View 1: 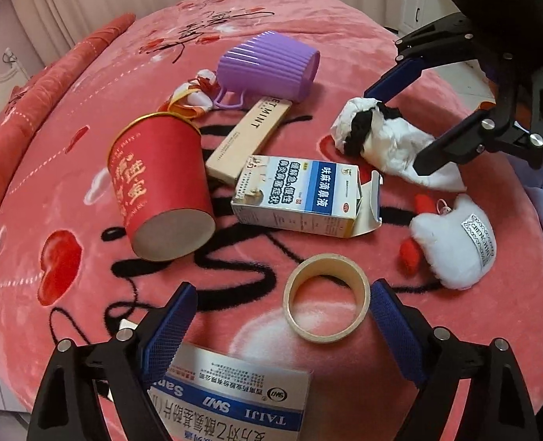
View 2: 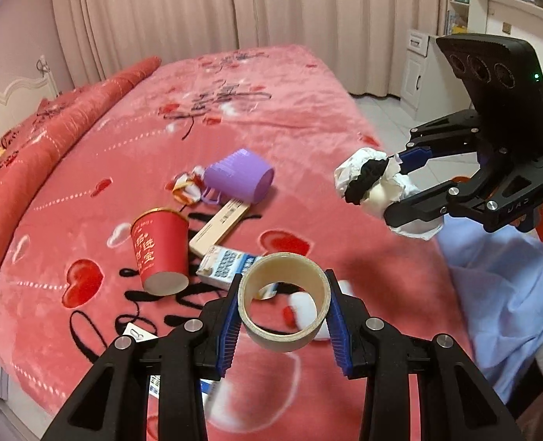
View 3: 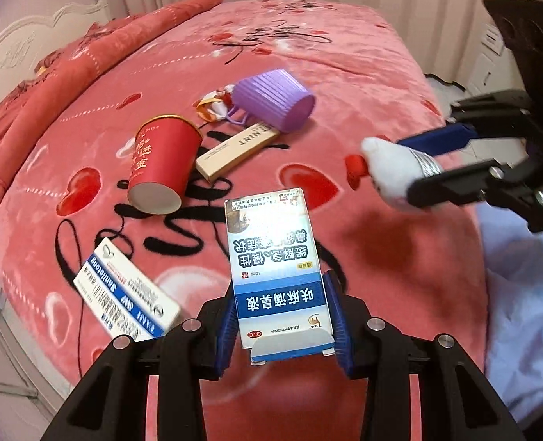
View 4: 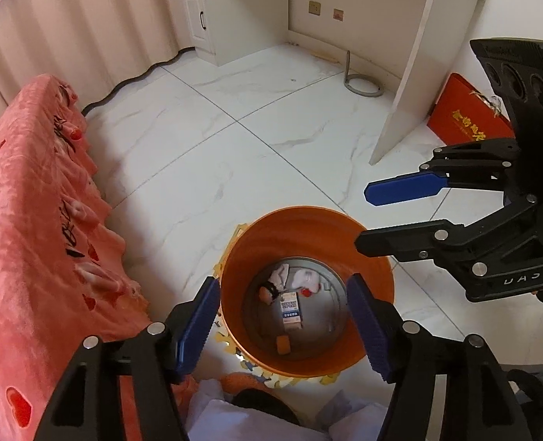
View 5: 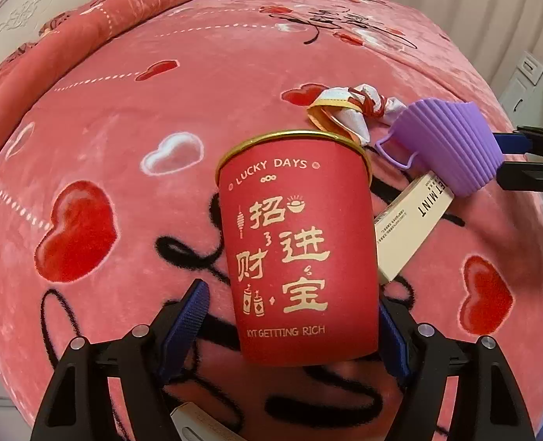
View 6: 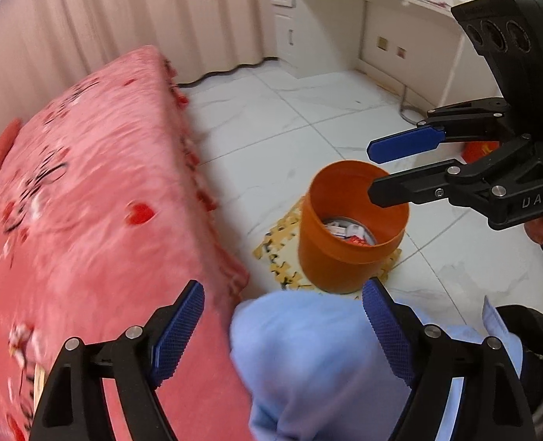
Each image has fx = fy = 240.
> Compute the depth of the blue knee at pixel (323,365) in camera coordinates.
about 16.6 cm
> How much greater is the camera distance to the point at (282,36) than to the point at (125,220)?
about 97.6 cm
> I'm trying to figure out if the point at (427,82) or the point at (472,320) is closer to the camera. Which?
the point at (472,320)
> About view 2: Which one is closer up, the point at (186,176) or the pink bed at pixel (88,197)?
the point at (186,176)
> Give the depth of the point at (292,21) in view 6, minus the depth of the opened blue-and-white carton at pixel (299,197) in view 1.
94.6 cm
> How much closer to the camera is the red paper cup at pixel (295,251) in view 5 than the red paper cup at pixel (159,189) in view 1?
4.1 cm
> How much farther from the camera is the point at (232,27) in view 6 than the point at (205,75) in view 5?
104.6 cm
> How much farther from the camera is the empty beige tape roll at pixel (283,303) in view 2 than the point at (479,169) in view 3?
14.2 cm
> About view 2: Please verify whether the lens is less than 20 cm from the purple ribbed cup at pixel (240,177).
no
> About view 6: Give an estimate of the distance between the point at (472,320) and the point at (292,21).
about 173.2 cm
